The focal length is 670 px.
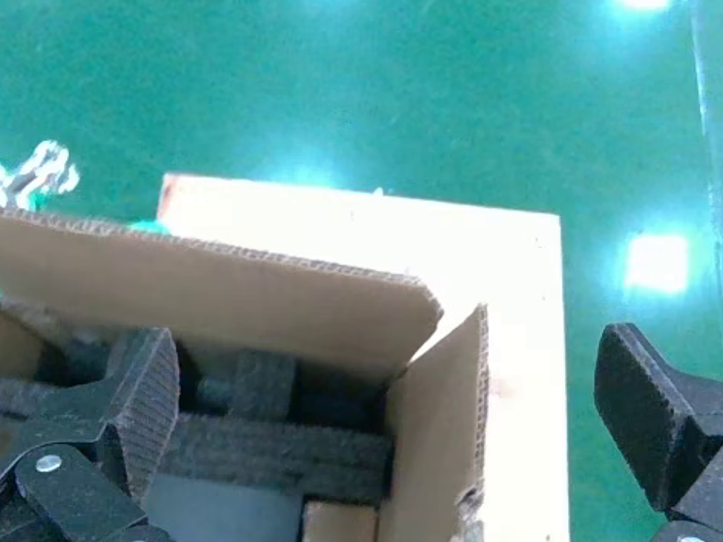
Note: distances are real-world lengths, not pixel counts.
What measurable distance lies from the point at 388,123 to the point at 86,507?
1.398ft

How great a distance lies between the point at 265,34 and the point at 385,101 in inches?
3.96

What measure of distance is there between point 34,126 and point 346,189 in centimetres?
22.0

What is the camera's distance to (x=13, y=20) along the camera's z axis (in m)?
0.477

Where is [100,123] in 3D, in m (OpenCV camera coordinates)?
(-0.182, -0.103, 0.466)

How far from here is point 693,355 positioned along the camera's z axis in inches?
18.47

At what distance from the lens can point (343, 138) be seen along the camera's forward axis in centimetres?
48.1

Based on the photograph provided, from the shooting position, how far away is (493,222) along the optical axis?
473mm

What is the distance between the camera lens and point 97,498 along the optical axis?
0.090 m

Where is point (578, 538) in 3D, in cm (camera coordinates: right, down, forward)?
(14.2, 17.5, 43.1)

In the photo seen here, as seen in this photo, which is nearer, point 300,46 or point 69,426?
point 69,426

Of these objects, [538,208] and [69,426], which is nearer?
[69,426]

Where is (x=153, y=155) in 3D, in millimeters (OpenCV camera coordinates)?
(-144, -80, 464)

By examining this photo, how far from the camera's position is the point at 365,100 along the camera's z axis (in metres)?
0.490

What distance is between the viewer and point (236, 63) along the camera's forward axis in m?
0.487

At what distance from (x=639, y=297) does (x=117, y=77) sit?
1.316 ft

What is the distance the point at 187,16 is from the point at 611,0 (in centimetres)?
32.4

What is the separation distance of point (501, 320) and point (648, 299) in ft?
0.363

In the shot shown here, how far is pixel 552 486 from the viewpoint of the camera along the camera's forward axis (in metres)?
0.434

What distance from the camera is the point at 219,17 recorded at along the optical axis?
0.494 m
